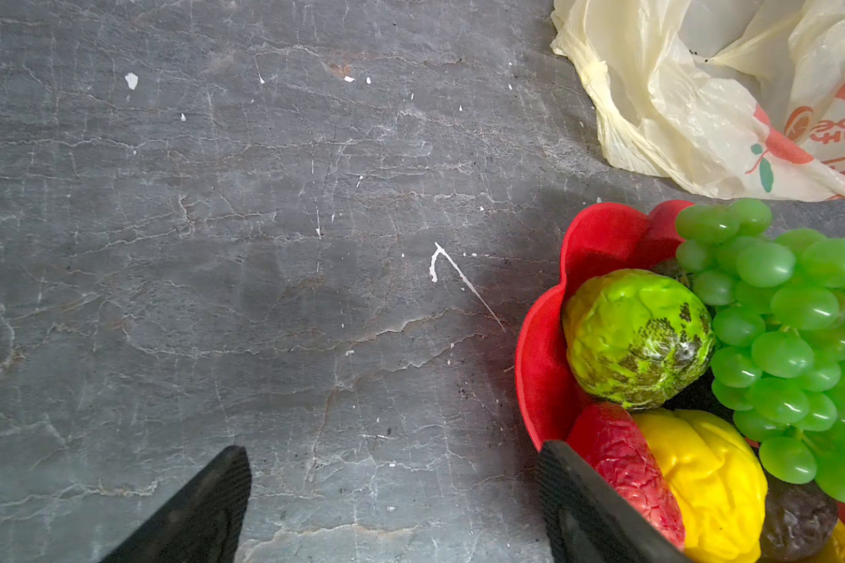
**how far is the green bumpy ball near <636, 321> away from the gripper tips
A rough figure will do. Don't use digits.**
one hundred forty-eight millimetres

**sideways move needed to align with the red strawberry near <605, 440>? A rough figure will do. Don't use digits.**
right: ninety-nine millimetres

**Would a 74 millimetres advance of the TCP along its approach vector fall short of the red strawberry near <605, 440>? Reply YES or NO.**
NO

